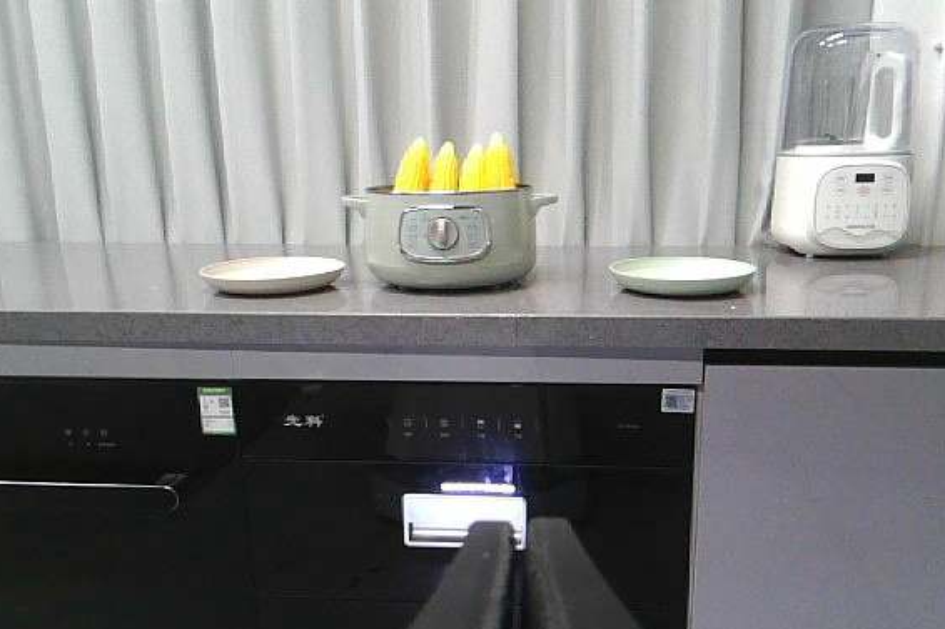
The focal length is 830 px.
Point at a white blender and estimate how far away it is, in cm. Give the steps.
Location: (843, 144)
Edges: (779, 137), (910, 142)
Size in pixels = sqrt((910 - 779)**2 + (142 - 137)**2) = 131 px
True size ~ 23.1 cm
Depth = focal length * true size / size in pixels = 830 * 23.1 / 131 = 146.4 cm
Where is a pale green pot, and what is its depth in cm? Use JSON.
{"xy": [448, 234], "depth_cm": 107.3}
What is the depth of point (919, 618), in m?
1.078
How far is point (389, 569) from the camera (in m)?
1.130
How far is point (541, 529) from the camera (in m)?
0.116
